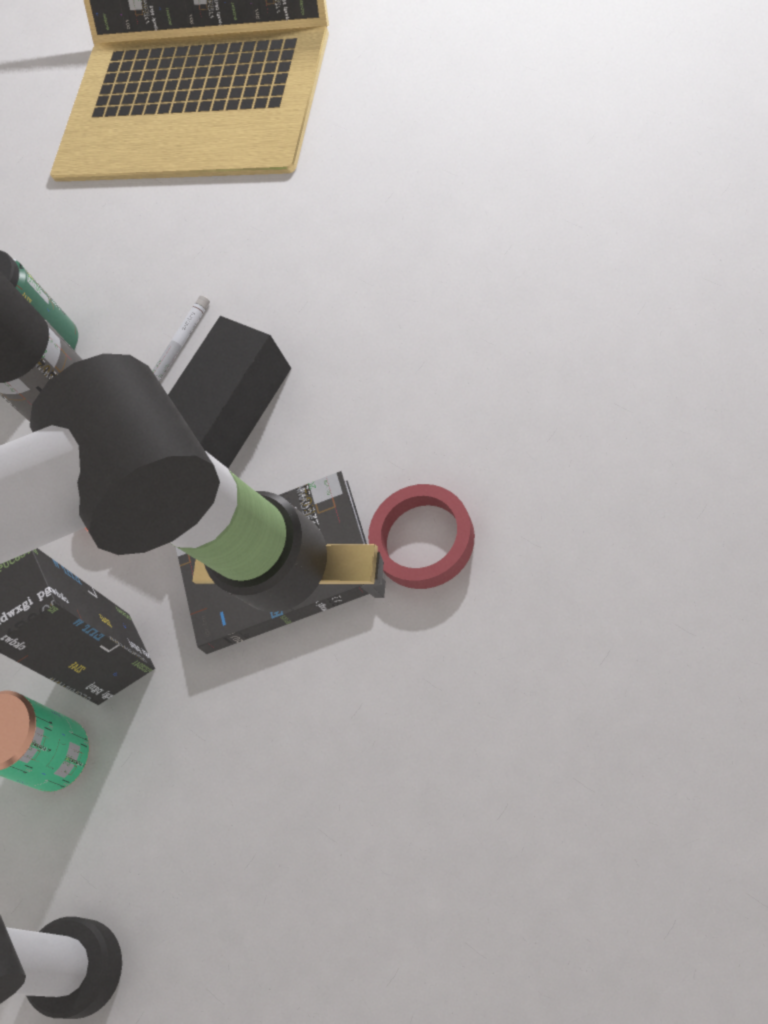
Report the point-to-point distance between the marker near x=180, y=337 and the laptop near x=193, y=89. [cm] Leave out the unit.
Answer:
37.5
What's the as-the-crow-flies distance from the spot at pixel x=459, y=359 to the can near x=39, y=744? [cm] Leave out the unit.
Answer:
56.6
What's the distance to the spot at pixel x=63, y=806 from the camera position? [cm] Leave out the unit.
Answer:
110.9
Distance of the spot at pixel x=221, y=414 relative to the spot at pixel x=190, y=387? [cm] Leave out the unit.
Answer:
5.0
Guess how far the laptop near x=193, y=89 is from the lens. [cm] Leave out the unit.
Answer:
145.1
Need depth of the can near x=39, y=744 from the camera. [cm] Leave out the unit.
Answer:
103.9
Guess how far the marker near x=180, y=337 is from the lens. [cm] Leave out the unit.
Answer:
129.2
